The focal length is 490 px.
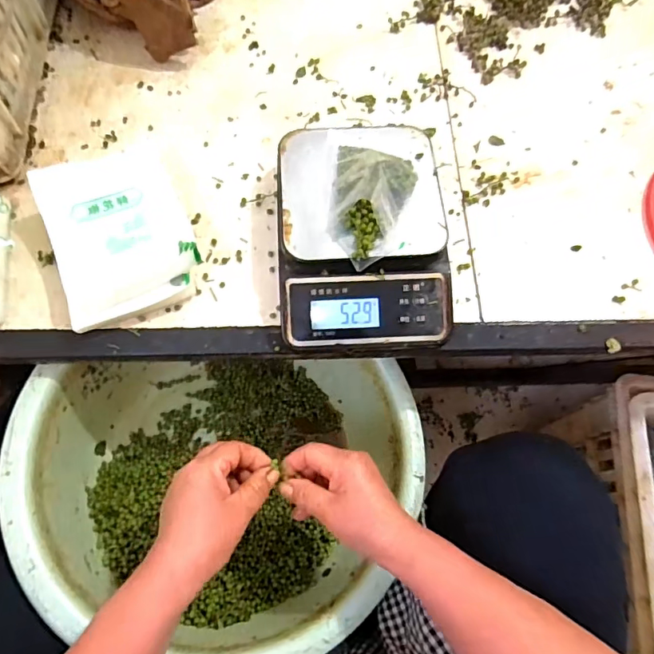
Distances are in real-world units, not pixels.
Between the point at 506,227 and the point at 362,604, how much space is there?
38.6 centimetres

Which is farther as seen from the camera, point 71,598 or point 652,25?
point 652,25

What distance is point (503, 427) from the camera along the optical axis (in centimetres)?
86.8

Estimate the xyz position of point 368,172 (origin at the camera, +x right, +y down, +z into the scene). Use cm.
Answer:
(3.5, -13.1, 41.1)

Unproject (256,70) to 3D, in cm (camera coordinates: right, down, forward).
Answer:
(-8.2, -29.9, 56.8)

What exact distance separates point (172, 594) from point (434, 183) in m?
0.392

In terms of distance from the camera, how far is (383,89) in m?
0.562

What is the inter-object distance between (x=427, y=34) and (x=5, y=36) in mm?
465

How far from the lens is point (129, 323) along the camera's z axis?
44.0 centimetres

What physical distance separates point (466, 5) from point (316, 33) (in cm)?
19.6

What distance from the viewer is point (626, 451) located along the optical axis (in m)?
0.556

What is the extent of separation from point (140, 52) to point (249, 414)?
0.454 m

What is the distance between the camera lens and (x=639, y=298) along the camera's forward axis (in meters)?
0.466

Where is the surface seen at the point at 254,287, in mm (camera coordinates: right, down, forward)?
(-69, -38, 462)

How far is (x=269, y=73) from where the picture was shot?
0.566 m

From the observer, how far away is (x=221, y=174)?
508mm

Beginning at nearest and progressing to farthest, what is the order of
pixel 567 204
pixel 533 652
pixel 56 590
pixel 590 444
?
pixel 533 652 < pixel 56 590 < pixel 567 204 < pixel 590 444

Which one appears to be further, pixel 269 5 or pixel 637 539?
pixel 269 5

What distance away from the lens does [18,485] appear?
1.367 ft

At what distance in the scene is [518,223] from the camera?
1.627ft

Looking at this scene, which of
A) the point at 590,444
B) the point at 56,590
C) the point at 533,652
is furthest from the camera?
the point at 590,444

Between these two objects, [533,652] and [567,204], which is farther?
[567,204]

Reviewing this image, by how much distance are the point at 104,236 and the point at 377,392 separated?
1.039 ft
